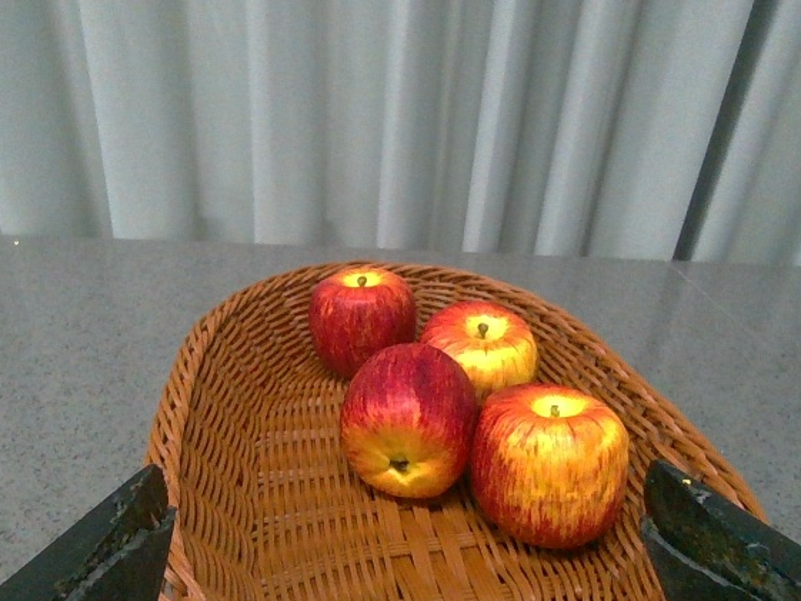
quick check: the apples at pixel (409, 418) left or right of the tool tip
right

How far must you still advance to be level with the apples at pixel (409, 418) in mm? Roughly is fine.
130 mm

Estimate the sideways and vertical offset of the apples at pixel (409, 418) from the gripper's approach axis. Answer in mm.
21 mm right, 86 mm down

